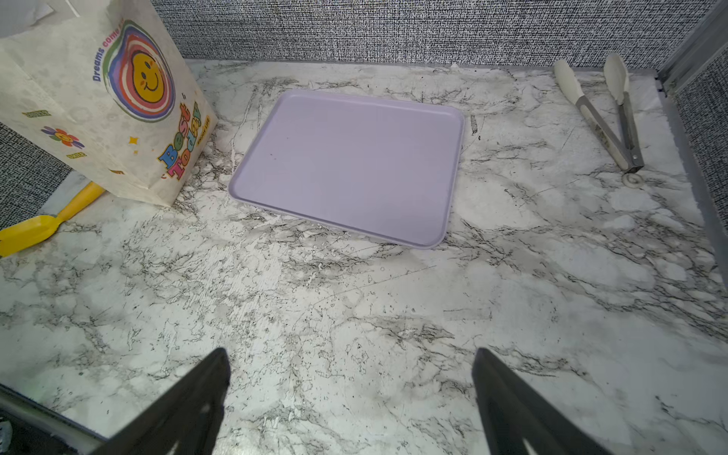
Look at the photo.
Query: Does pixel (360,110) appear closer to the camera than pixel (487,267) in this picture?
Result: nope
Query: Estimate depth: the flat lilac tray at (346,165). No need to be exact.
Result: Maybe 454 millimeters.
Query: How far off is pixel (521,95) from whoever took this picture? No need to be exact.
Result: It's 471 millimeters away.
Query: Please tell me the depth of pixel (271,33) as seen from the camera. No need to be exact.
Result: About 592 millimeters from the camera.
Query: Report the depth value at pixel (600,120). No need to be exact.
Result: The depth is 403 millimeters.
